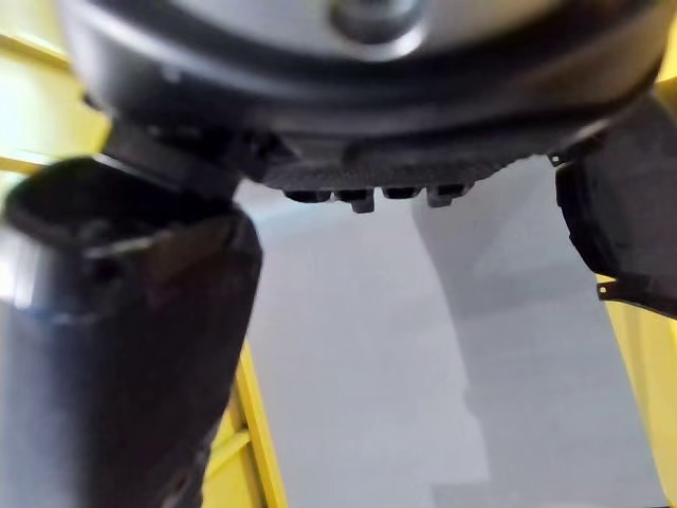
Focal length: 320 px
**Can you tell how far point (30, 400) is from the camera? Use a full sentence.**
The distance from the camera to point (30, 400) is 4.4 cm.

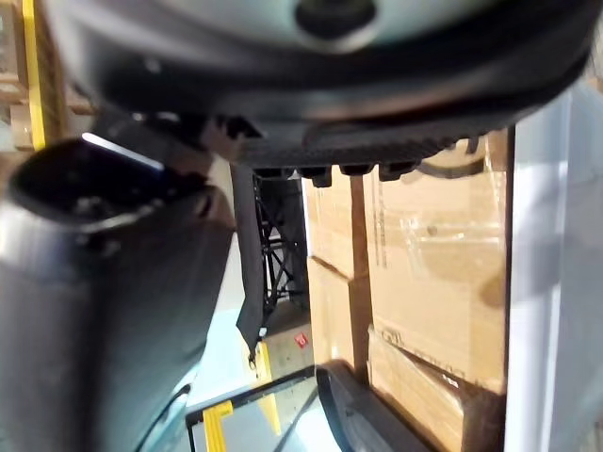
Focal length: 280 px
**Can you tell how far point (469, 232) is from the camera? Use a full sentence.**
The distance from the camera to point (469, 232) is 23.6 cm.

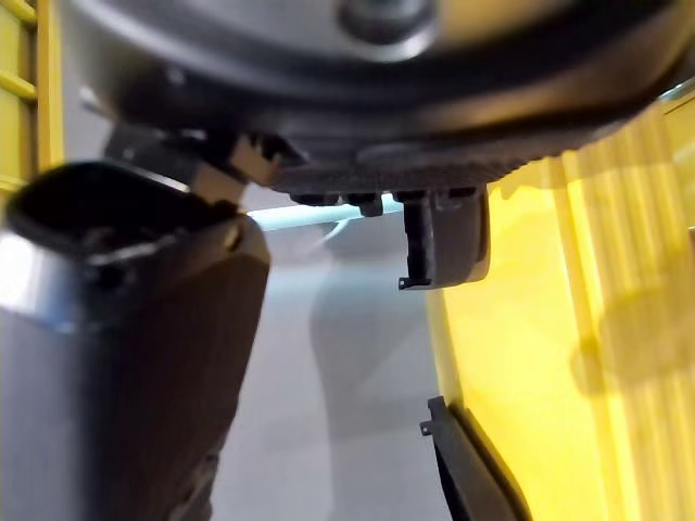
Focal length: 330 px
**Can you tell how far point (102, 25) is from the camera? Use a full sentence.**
The distance from the camera to point (102, 25) is 4.1 cm.

